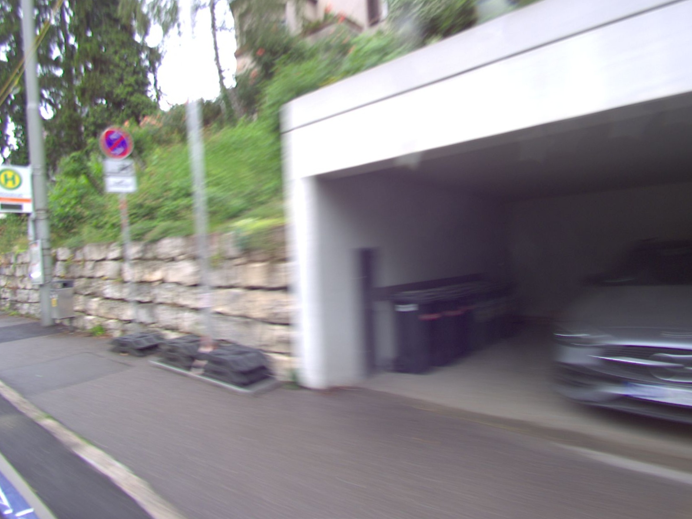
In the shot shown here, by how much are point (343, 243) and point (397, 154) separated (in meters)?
1.17

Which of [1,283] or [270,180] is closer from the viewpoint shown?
[270,180]

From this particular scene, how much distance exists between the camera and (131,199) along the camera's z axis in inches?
326

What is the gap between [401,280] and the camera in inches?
211

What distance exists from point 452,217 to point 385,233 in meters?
1.81

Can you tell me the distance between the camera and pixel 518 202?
844 cm

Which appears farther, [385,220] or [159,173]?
[159,173]

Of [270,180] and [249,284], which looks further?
[270,180]

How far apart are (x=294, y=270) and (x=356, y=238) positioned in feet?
2.53

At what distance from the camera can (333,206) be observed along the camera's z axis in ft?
14.6

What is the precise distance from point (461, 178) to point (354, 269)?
253 cm

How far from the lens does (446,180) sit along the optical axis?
6.28 m

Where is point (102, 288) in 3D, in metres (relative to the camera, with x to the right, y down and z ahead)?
(-4.52, 0.52, 7.92)

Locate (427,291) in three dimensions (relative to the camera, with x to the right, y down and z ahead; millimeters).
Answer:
(911, 349, 4857)

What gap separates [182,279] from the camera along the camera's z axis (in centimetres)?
607

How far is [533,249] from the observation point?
27.3ft

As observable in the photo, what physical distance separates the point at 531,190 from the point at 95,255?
8391 millimetres

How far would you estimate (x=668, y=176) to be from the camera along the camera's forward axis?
6872 mm

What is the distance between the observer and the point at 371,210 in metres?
4.98

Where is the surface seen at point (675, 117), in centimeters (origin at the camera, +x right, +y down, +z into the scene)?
(283, -118, 380)

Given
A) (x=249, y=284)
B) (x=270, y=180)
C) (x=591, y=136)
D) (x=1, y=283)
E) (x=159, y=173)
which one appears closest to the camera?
(x=591, y=136)

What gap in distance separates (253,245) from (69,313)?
5.31 meters

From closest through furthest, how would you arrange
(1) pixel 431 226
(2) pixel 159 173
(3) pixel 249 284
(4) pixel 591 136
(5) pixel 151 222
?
(4) pixel 591 136 < (3) pixel 249 284 < (1) pixel 431 226 < (5) pixel 151 222 < (2) pixel 159 173
